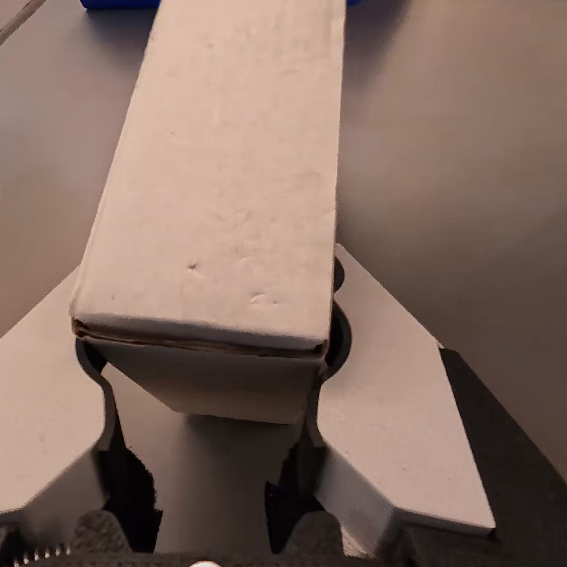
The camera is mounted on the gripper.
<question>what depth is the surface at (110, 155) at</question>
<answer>27.9 centimetres</answer>
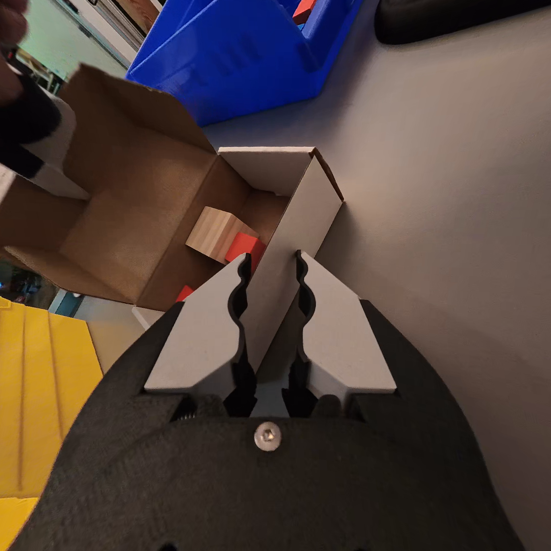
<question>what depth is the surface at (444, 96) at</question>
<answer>15.7 centimetres</answer>
